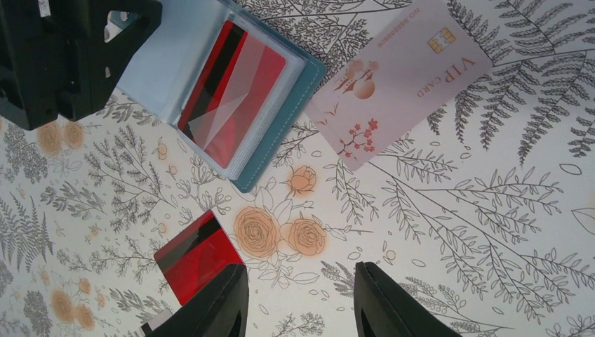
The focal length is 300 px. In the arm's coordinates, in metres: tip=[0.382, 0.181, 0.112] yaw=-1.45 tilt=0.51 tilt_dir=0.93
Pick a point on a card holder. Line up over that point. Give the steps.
Card holder: pixel (224, 78)
Where the gripper would land: (368, 210)
Offset right in the picture ~ -0.093 m
Offset up in the picture ~ 0.085 m
Picture right, in the arm's axes = (cos(yaw), sin(yaw)) = (cos(-1.45), sin(-1.45)) = (0.121, -0.993)
Picture up, in the arm's axes = (-sin(yaw), cos(yaw)) = (0.993, 0.121)
Move = offset right * picture right + offset up * picture up = -0.093 * (0.121, -0.993) + 0.085 * (0.993, 0.121) = (0.073, 0.103) m
New position = tip + move = (0.382, 0.181) + (0.073, 0.103) = (0.455, 0.284) m
Length of the move = sqrt(0.073**2 + 0.103**2) = 0.126 m
Lined up to begin with (within 0.02 m)? 0.126 >= 0.02, so no
